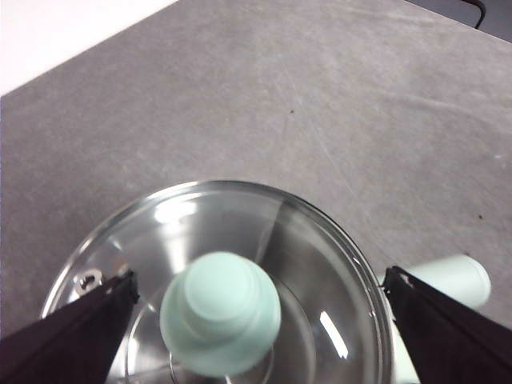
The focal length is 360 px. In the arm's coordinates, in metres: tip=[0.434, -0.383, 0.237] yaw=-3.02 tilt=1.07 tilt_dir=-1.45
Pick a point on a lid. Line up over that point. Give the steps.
Lid: pixel (350, 323)
Spot straight below the gripper: (264, 307)
Gap right in the picture ≈ 0.044 m
Gap up in the picture ≈ 0.011 m, after correcting for the viewing angle (in raw pixels, the point is below the landing spot)
Picture right, in the arm's axes = (cos(yaw), sin(yaw)) = (cos(-3.02), sin(-3.02)) = (-0.993, -0.121)
Picture up, in the arm's axes = (-sin(yaw), cos(yaw)) = (0.121, -0.993)
Move = gap right × picture right + gap up × picture up = 0.044 × (-0.993, -0.121) + 0.011 × (0.121, -0.993) = (-0.042, -0.016) m
Goal = tip + move = (0.434, -0.383) + (-0.042, -0.016) = (0.392, -0.399) m
Distance to move = √((-0.042)² + (-0.016)²) = 0.045 m
Lined up before moving (within 0.02 m)? 0.045 ≥ 0.02, so no
